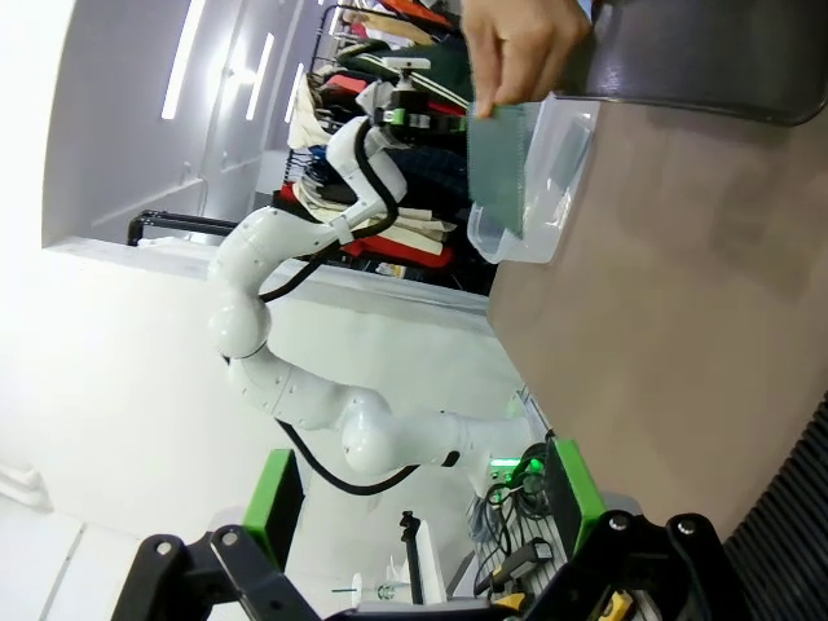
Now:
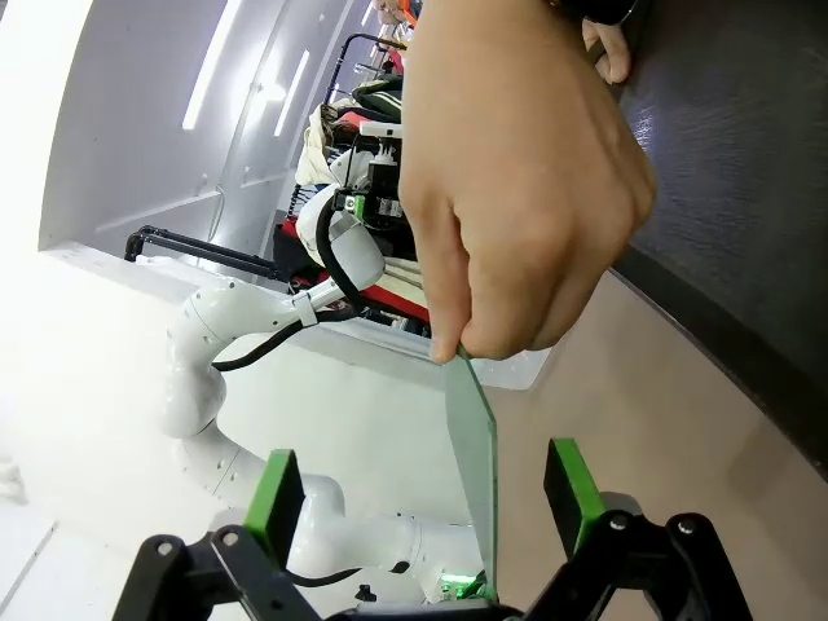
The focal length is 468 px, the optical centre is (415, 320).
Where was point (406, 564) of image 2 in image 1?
[457, 454]
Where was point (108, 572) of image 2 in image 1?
hidden
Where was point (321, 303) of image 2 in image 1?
[356, 221]
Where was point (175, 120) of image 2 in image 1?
[154, 111]
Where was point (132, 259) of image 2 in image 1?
[135, 244]
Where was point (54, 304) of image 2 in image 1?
[63, 297]
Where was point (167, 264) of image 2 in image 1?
[171, 243]
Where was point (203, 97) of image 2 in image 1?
[180, 86]
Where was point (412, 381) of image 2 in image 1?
[421, 320]
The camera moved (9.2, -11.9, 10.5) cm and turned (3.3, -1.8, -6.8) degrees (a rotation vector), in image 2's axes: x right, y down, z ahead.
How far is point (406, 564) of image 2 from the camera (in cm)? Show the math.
In image 1: (457, 454)
Lens distortion: too large to triangulate
Estimated depth ~ 79.2 cm
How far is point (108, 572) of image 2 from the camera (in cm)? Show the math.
In image 1: hidden, so can't triangulate
Estimated depth ~ 206.6 cm
